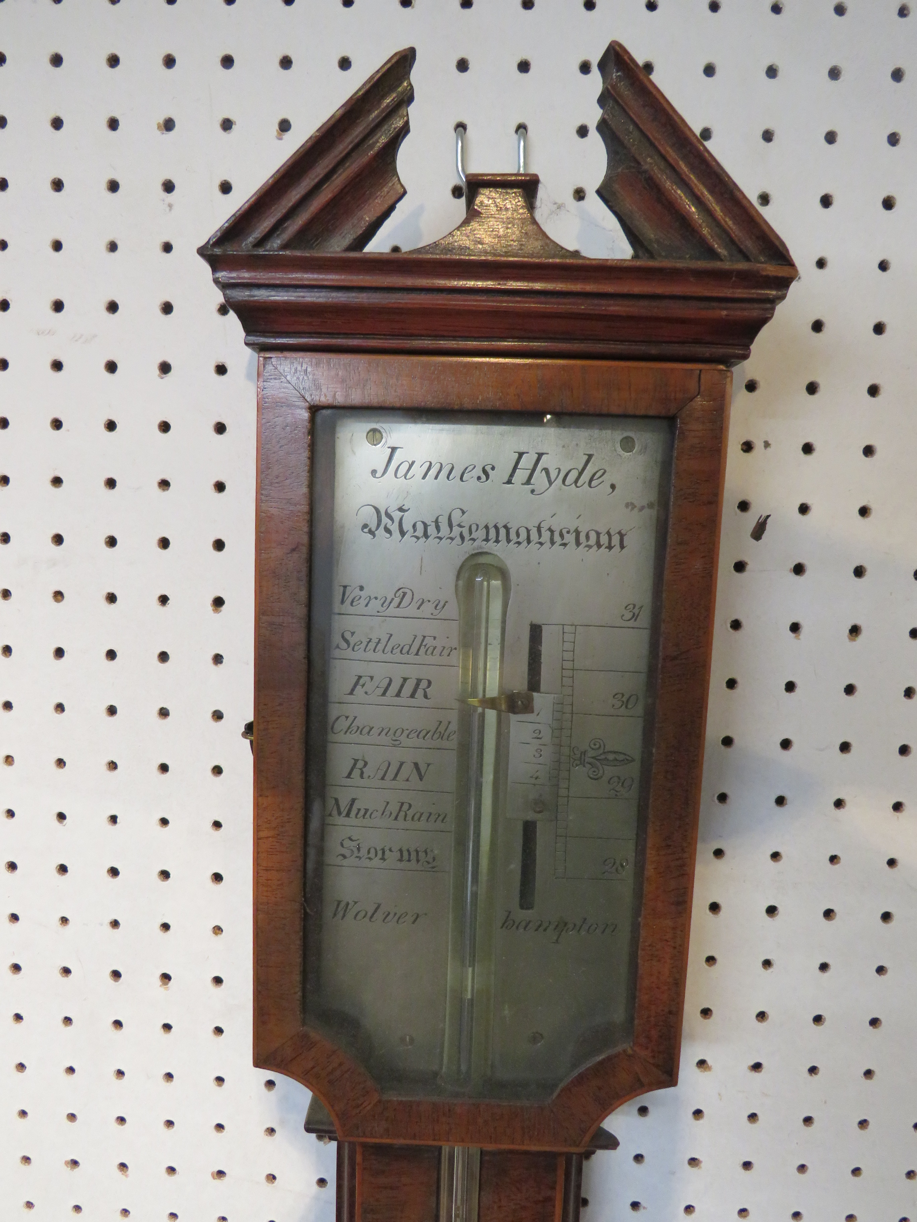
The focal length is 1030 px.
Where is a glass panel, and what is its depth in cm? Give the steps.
Pixel: (477, 742)
Endpoints: (462, 1094), (492, 419)
Apparent span = √((492 - 462)² + (1094 - 419)²) = 676 px
Actual span ≈ 20.9 cm
Distance = focal length · actual span / apparent span = 1030 · 20.9 / 676 = 31.8 cm
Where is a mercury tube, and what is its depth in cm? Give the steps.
Pixel: (476, 820)
Endpoints: (469, 1091), (483, 552)
Apparent span = √((483 - 469)² + (1091 - 552)²) = 539 px
Actual span ≈ 16.8 cm
Distance = focal length · actual span / apparent span = 1030 · 16.8 / 539 = 32.1 cm
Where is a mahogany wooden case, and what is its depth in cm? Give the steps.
Pixel: (492, 359)
Endpoints: (483, 1198), (611, 52)
Apparent span = √((611 - 483)² + (1198 - 52)²) = 1153 px
Actual span ≈ 33.6 cm
Distance = focal length · actual span / apparent span = 1030 · 33.6 / 1153 = 30.0 cm
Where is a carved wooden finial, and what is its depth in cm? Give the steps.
Pixel: (499, 222)
Endpoints: (410, 252), (576, 251)
Apparent span = √((576 - 410)² + (252 - 251)²) = 166 px
Actual span ≈ 4.8 cm
Distance = focal length · actual span / apparent span = 1030 · 4.8 / 166 = 29.8 cm
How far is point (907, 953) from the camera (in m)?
0.41
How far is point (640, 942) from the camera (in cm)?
31.8
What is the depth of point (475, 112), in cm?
38.1
